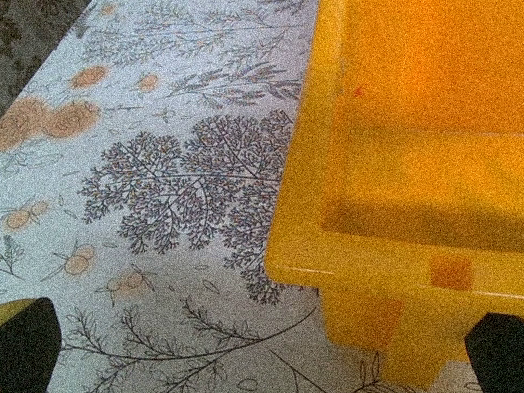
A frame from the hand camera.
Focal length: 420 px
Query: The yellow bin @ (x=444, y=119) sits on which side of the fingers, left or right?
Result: Right.
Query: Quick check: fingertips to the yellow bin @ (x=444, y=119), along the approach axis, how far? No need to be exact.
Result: 11 cm.
